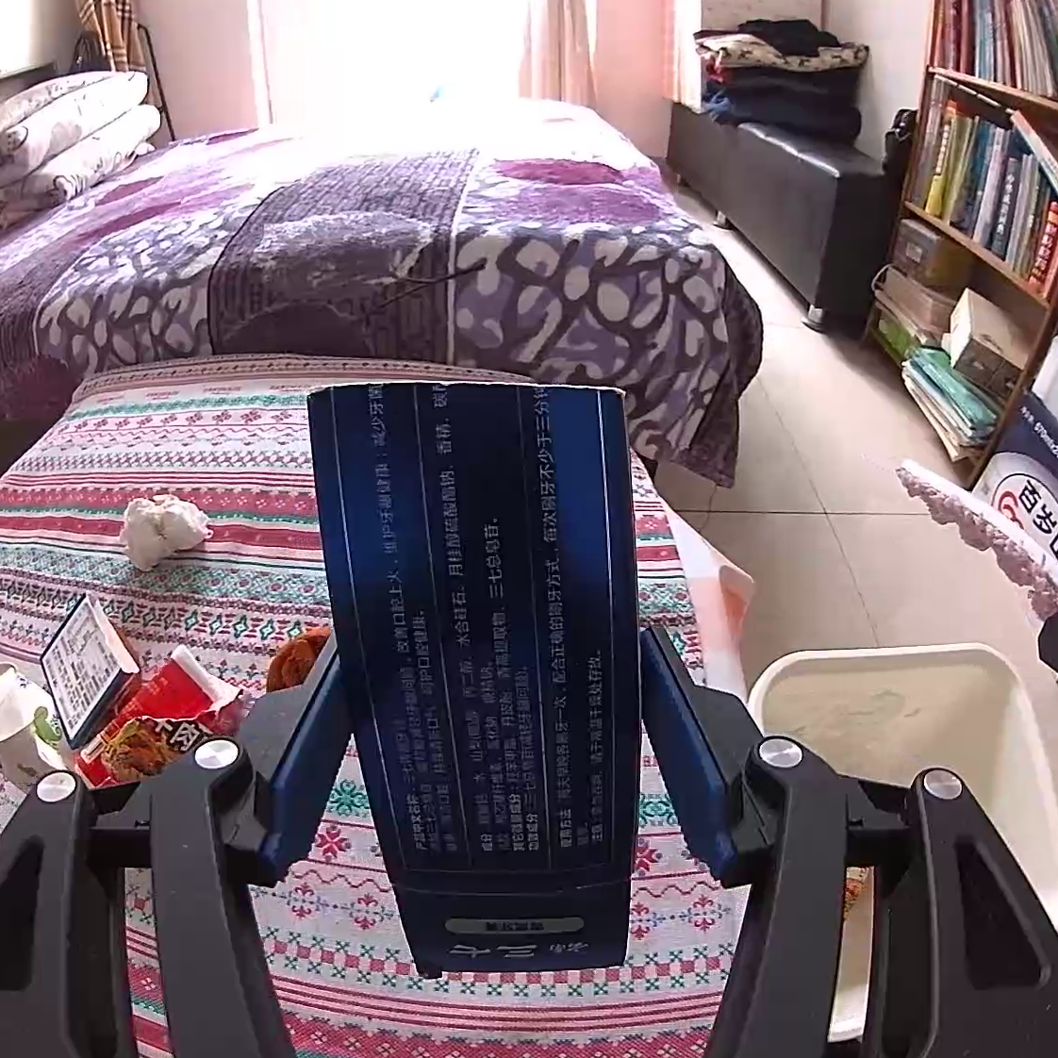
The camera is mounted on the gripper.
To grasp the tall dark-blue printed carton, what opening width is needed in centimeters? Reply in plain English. Probably around 5.4cm.
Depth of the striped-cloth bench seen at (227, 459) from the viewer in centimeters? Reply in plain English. Around 40.1cm.
